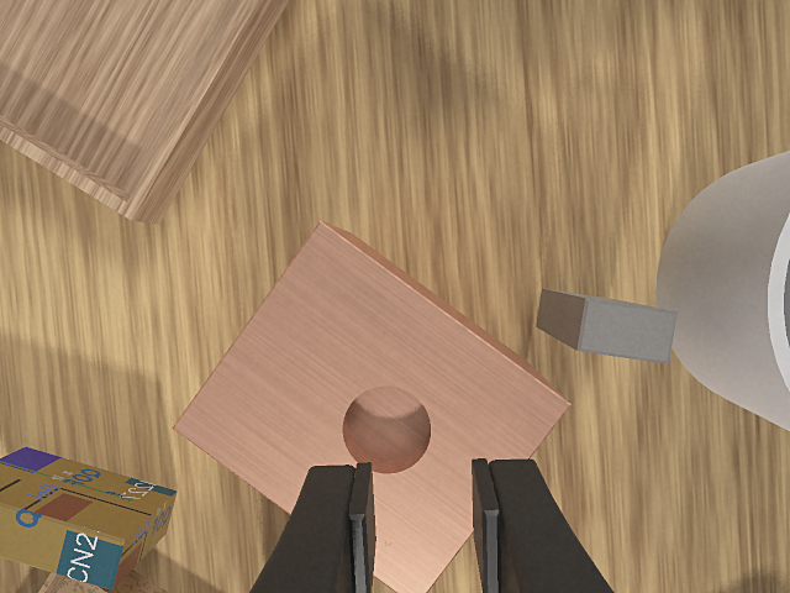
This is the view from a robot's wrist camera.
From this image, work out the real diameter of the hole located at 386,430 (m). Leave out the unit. 0.022
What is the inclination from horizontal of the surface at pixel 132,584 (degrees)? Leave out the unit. 90
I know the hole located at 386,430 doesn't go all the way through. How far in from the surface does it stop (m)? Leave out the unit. 0.011
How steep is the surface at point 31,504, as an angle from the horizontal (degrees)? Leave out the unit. 89
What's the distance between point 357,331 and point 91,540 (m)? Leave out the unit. 0.110
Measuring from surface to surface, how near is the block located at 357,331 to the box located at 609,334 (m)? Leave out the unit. 0.012
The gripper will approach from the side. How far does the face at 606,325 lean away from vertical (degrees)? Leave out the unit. 90
